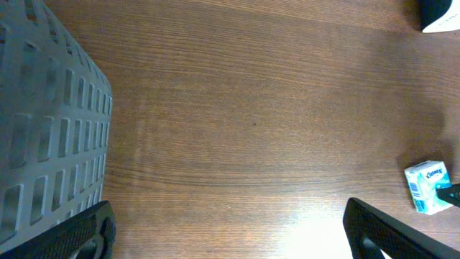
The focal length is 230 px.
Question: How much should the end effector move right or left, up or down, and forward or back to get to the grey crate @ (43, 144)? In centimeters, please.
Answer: left 11.2, up 0.3, forward 5.0

